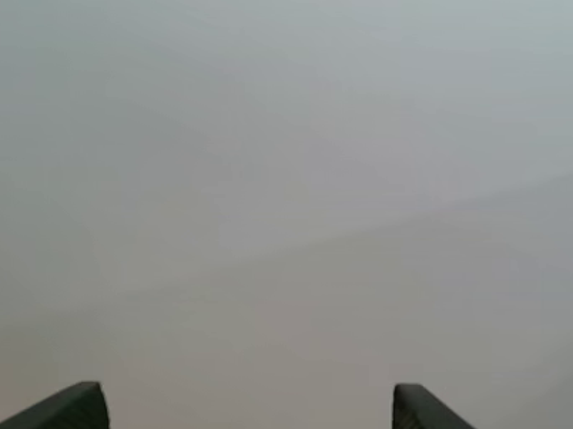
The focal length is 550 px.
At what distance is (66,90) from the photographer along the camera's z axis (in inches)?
16.80

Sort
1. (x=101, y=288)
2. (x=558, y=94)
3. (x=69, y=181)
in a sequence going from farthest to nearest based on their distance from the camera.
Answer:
(x=101, y=288) → (x=69, y=181) → (x=558, y=94)

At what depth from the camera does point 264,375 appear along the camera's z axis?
1.745 feet

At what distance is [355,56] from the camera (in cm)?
40.0

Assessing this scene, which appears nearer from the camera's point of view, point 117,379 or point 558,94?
point 558,94

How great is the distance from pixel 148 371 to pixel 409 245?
0.936 feet

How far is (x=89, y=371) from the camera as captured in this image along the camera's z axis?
55.1cm

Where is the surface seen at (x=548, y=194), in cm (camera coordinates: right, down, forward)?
(20.9, -1.6, 43.2)

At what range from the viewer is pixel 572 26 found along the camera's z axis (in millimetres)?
384

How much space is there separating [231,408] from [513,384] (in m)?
0.28

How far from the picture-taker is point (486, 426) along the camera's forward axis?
21.18 inches

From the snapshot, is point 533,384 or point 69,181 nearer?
point 69,181

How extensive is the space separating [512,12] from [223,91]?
211 millimetres

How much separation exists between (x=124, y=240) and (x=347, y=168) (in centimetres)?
19.9

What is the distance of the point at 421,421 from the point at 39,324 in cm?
51.6

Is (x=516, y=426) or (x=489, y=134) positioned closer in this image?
(x=489, y=134)

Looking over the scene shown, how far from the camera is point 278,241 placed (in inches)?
18.37

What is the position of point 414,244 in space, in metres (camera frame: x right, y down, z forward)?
(0.107, 0.025, 0.458)

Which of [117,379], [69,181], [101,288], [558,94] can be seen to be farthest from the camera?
[117,379]

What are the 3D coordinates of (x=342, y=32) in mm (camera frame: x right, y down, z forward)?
(40, -127, 394)

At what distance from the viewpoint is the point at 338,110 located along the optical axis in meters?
0.42

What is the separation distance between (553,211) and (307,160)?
0.20 m

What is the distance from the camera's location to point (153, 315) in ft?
1.68
